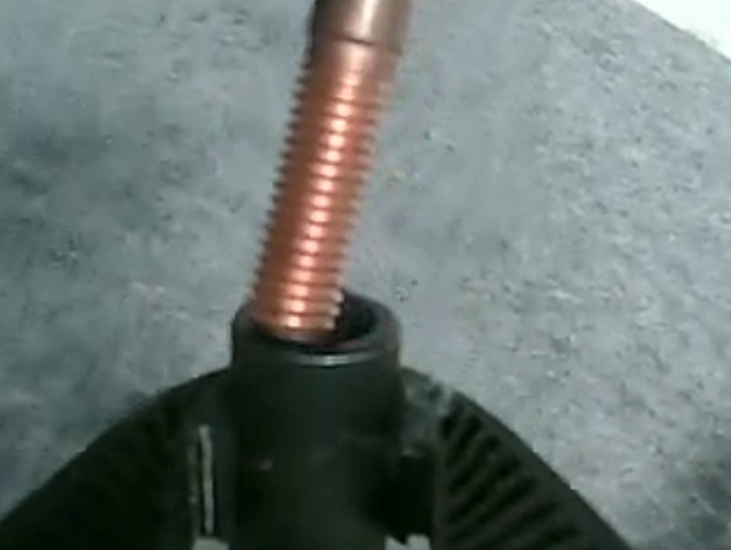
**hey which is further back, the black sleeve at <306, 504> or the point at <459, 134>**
The point at <459, 134>.

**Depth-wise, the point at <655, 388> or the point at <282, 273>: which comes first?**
The point at <282, 273>.

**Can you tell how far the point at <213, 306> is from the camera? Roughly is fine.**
Around 27 cm.

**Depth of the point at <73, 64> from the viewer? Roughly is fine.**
Around 33 cm.

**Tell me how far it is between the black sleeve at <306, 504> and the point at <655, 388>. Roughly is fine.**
Around 20 cm.

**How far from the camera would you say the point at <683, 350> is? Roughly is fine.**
Around 31 cm.

